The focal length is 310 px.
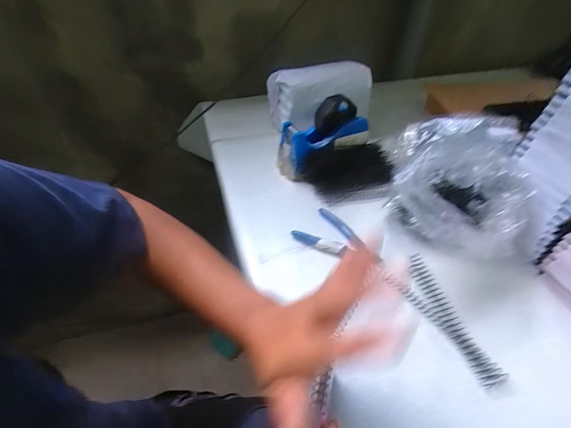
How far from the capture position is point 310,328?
200mm

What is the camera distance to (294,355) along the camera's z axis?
0.20m

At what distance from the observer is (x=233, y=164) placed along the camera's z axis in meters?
0.64

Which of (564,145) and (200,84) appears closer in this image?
(564,145)

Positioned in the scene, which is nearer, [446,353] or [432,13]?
[446,353]

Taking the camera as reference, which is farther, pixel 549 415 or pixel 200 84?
pixel 200 84

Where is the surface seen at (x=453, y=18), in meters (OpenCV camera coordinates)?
(0.484, -0.562, 0.899)

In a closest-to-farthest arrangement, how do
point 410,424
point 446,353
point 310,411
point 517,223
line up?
point 310,411 < point 410,424 < point 446,353 < point 517,223

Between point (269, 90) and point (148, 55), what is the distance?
1.059 ft

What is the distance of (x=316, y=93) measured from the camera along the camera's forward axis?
570 millimetres

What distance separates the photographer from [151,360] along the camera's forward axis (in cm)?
107.9

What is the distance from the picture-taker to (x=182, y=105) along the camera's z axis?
2.636 ft

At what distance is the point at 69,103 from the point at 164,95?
24.8 cm

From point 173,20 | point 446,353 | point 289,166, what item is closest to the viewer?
point 446,353

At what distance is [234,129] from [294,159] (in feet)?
0.65

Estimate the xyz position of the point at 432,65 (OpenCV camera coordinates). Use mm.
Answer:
(478, -484, 1018)

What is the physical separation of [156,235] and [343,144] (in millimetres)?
357

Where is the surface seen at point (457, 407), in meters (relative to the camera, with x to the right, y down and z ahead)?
(0.169, 0.189, 0.306)

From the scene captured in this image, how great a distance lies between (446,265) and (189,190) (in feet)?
2.67

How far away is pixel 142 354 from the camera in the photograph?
1084 millimetres

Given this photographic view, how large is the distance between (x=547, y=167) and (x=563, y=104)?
7.0 cm

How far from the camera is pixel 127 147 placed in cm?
93.1

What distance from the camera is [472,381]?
1.062ft
